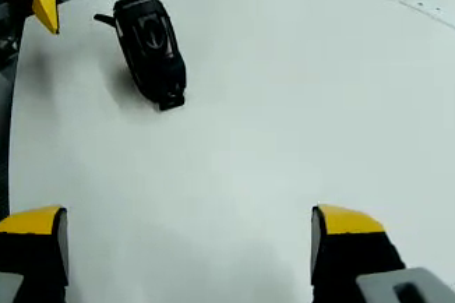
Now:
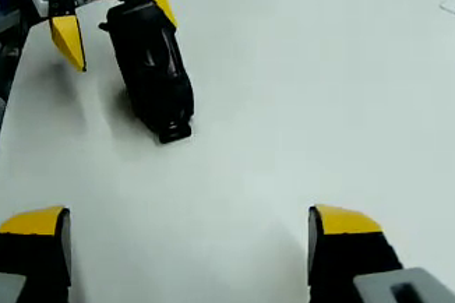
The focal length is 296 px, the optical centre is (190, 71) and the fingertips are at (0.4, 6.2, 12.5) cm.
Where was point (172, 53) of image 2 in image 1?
[170, 38]
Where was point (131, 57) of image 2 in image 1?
[135, 42]
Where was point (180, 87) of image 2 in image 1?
[175, 65]
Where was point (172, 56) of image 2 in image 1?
[170, 41]
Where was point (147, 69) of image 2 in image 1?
[150, 50]
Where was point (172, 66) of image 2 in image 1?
[169, 48]
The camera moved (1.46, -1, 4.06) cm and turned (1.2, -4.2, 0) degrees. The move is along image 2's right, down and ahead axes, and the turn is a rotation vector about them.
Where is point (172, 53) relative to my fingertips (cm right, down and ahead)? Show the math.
Same point in image 1: (170, 38)
Lens distortion: small
Without the rotation = (170, 38) rotated by (-1.2, 4.2, 0) degrees = (192, 44)
Shift in x = 192 - 172 = 20 px
Pixels from centre = 192 - 190 = 2 px
Depth = (focal length * move right - pixels from centre * move ahead) / shift = (296 * 1.46 - 2 * 4.06) / 20 = (432.16 - 8.12) / 20 = 424.04 / 20 = 21.2 cm
Right of the camera = (x - centre x) * depth / focal length = (172 - 190) * 21.2 / 296 = -1.3 cm
Down from the camera = (y - centre y) * depth / focal length = (53 - 71) * 21.2 / 296 = -1.3 cm
From the fingertips = (right, down, depth) - fingertips = (-1.3, -1.3, 21.2) - (0.4, 6.2, 12.5) = (-1.7, -7.5, 8.7) cm
Would closing now pinch that exact spot? no
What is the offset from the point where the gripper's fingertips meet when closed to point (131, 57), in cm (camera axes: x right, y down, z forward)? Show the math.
Same point in image 1: (135, 42)
Lens distortion: small
Without the rotation = (135, 42) rotated by (-1.2, 4.2, 0) degrees = (157, 49)
Shift in x = 157 - 131 = 26 px
Pixels from centre = 157 - 190 = -33 px
Depth = (focal length * move right - pixels from centre * move ahead) / shift = (296 * 1.46 - (-33) * 4.06) / 26 = (432.16 - (-133.98)) / 26 = 566.14 / 26 = 21.8 cm
Right of the camera = (x - centre x) * depth / focal length = (131 - 190) * 21.8 / 296 = -4.3 cm
Down from the camera = (y - centre y) * depth / focal length = (57 - 71) * 21.8 / 296 = -1.0 cm
From the fingertips = (right, down, depth) - fingertips = (-4.3, -1.0, 21.8) - (0.4, 6.2, 12.5) = (-4.7, -7.2, 9.3) cm
Would closing now pinch that exact spot? no
